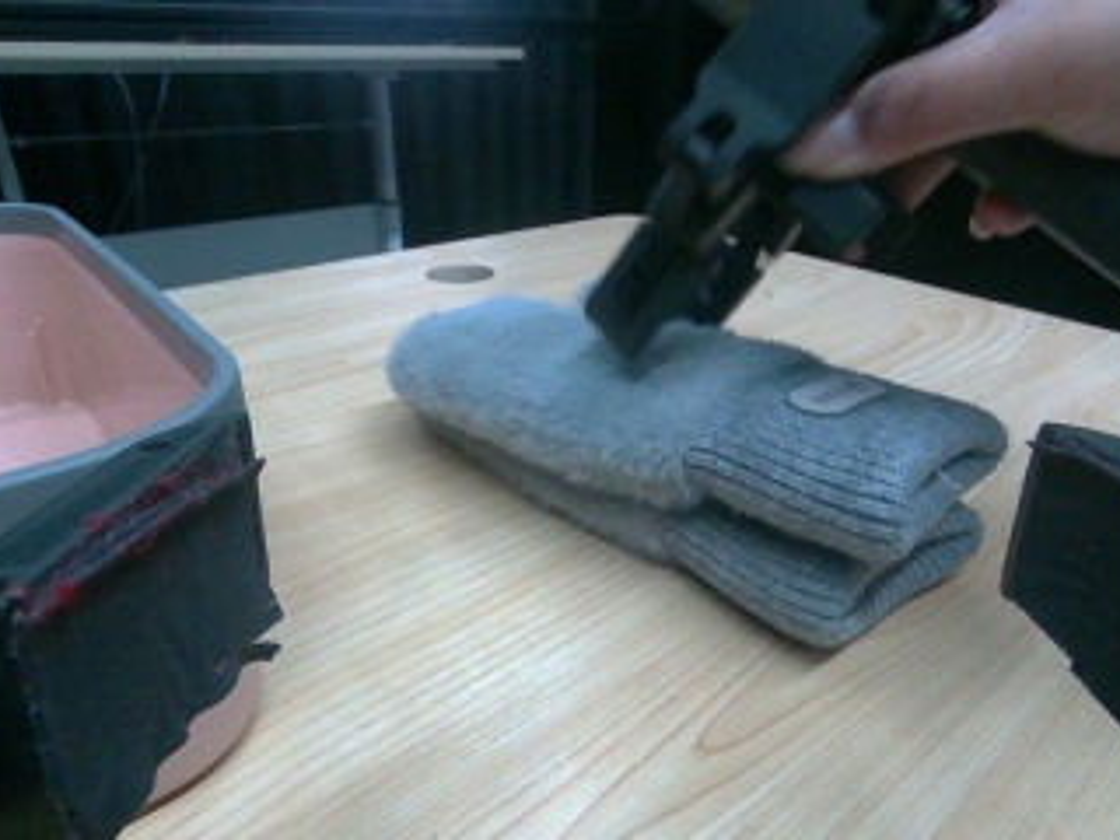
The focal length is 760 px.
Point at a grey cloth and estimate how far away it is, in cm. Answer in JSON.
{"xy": [729, 425], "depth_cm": 21.2}
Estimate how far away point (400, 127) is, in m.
1.810
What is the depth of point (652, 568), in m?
0.244
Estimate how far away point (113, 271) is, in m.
0.229
